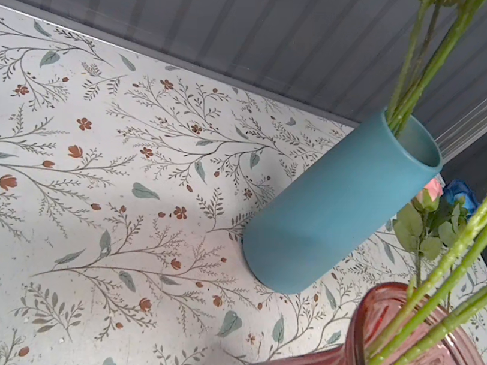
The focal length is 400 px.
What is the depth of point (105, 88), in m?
0.499
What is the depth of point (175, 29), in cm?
59.3
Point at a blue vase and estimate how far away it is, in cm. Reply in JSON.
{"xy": [349, 193], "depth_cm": 35.7}
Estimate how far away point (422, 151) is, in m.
0.362
